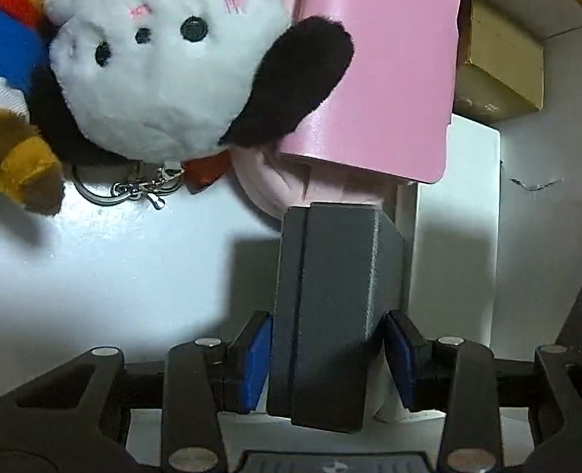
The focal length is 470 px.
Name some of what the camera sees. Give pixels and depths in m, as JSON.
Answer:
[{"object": "smooth pink case", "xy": [376, 52], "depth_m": 0.164}, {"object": "small tan box", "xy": [503, 64], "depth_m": 0.198}, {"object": "matte dark grey box", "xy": [335, 300], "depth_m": 0.134}]

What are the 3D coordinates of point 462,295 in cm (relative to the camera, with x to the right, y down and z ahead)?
(8.5, 3.0, 22.4)

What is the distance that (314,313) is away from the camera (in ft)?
0.442

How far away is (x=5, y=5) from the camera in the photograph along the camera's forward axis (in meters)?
0.107

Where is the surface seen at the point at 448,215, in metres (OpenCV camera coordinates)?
(0.076, -0.010, 0.221)

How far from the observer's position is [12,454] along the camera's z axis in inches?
2.25

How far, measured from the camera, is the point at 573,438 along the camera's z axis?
58 millimetres

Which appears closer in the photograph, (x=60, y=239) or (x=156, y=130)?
(x=156, y=130)

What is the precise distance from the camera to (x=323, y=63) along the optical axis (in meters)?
0.134

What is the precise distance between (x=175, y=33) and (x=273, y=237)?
0.342ft

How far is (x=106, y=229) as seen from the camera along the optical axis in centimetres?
16.8

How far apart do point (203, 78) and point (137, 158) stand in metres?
0.035

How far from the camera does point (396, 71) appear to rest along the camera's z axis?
6.65 inches

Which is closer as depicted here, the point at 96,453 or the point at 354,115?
the point at 96,453

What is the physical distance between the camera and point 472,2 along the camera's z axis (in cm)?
19.0

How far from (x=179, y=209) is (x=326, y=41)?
3.44 inches

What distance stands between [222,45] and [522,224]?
0.597 ft

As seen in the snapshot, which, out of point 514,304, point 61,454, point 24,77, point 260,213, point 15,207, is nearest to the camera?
point 61,454
